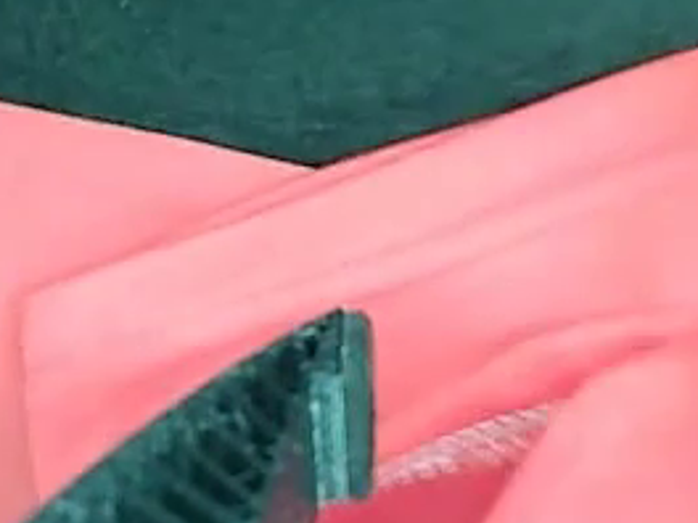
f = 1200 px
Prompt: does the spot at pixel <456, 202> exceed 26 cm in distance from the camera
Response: No

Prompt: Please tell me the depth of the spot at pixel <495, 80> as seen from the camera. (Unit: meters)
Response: 0.187 m

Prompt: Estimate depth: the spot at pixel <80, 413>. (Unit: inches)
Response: 7.2 in

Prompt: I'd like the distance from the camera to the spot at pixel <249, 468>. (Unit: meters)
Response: 0.109 m

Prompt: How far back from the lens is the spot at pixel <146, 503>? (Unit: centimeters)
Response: 10.3 cm

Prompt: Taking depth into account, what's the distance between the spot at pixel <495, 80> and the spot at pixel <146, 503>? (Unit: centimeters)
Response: 10.5 cm

